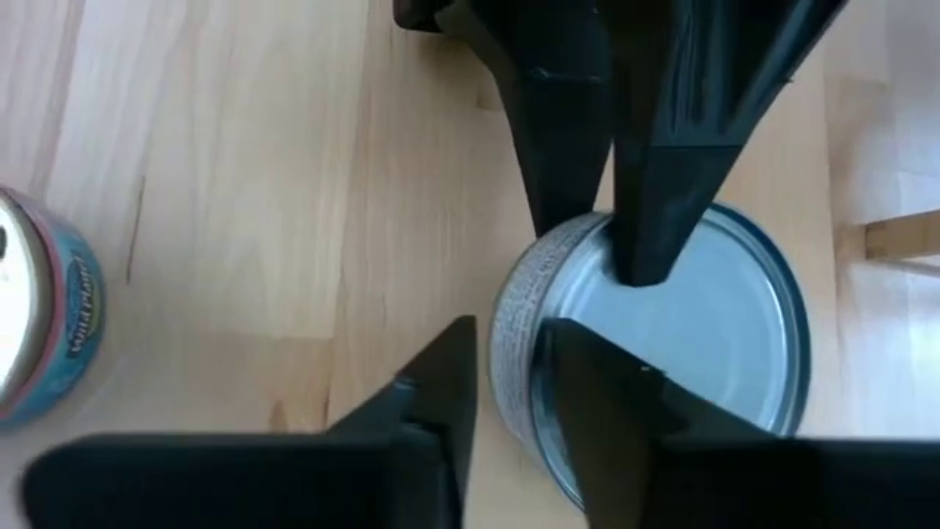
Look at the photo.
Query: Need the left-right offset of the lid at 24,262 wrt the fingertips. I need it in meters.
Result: Left: 0.115 m
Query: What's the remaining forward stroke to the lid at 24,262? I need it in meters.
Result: 0.009 m
